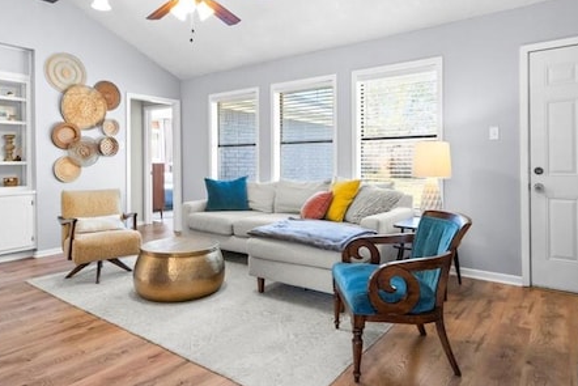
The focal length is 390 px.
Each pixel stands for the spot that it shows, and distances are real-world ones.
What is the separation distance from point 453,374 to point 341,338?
0.66 meters

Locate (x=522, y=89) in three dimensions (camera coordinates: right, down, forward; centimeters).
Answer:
(207, -93, 348)

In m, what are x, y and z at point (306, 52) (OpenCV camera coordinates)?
(0.22, -1.79, 4.82)

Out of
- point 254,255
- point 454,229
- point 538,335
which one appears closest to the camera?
point 454,229

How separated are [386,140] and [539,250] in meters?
1.75

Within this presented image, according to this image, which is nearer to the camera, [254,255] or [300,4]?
[254,255]

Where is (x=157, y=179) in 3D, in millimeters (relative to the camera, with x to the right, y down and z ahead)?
(-2756, -287, 7987)

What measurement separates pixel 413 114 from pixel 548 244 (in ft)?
5.60

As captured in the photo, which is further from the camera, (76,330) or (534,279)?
(534,279)

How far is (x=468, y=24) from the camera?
369 centimetres

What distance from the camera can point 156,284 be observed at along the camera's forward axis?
9.86 ft

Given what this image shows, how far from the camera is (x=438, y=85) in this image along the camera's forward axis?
12.8ft

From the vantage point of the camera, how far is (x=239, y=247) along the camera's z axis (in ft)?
13.9

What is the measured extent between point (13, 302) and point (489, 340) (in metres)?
3.51

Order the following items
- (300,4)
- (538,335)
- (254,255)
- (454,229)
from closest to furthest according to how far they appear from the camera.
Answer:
1. (454,229)
2. (538,335)
3. (254,255)
4. (300,4)

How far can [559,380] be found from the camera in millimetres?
2113

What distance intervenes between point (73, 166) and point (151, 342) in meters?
3.28

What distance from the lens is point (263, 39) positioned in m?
4.70

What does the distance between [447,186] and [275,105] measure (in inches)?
96.4

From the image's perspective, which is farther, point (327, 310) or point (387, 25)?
point (387, 25)

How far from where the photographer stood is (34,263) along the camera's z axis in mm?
4303

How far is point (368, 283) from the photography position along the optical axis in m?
2.10

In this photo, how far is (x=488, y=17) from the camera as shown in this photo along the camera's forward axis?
359cm
